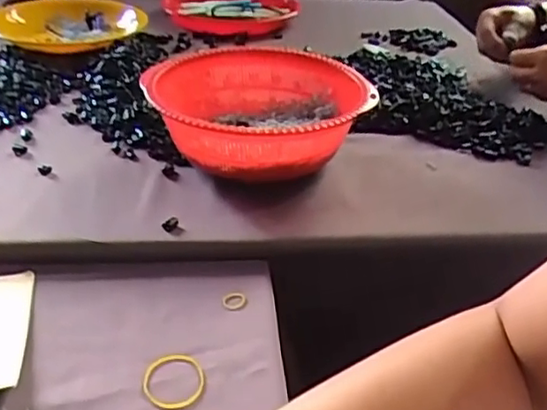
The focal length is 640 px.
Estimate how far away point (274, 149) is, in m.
0.655
